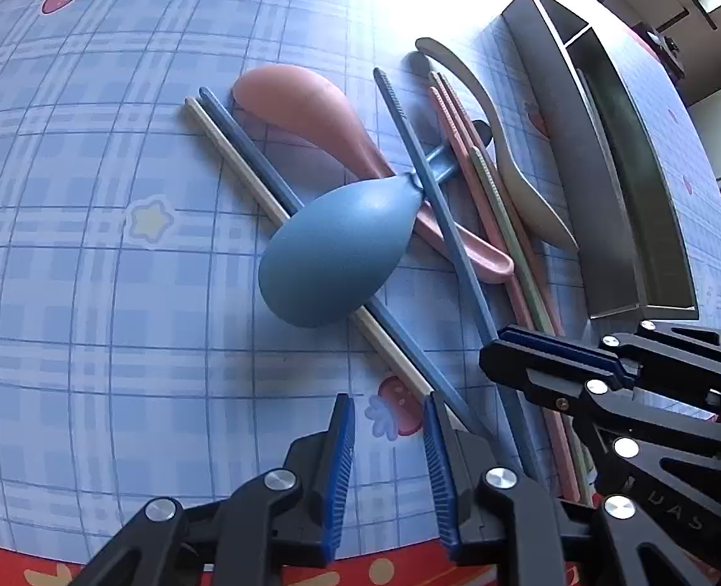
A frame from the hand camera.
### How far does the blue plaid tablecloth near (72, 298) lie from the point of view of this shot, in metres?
Estimated at 0.110 metres.

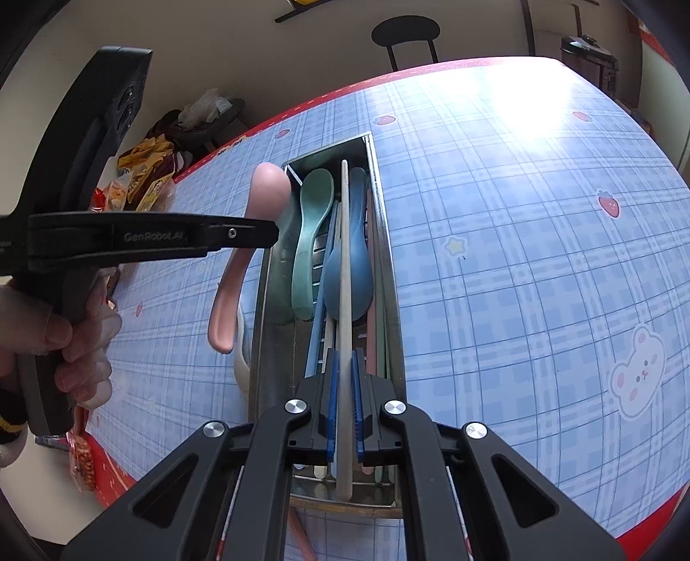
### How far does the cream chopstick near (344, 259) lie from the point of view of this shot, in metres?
Estimated at 0.160 metres.

